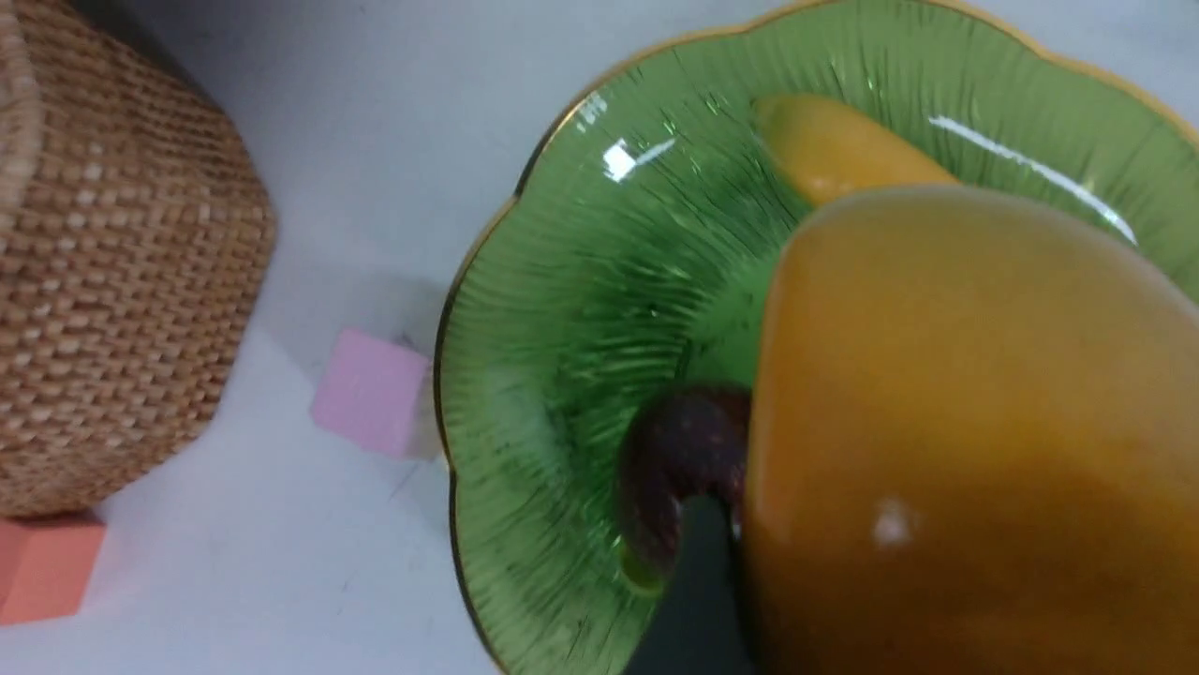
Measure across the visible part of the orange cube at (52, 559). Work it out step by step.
Physical size ≈ 4.0 cm
Opposite edges: (52, 517), (52, 618)
Apparent size = 618 - 517 = 101 px
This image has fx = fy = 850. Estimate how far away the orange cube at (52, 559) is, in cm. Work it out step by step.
Distance from the camera = focal length * physical size / apparent size = 850 * 4.0 / 101 = 33.7 cm
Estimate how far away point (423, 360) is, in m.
0.28
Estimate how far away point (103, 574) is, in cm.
33.8
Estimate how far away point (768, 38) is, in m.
0.27
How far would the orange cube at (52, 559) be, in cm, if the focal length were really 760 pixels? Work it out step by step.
Distance from the camera = focal length * physical size / apparent size = 760 * 4.0 / 101 = 30.1 cm
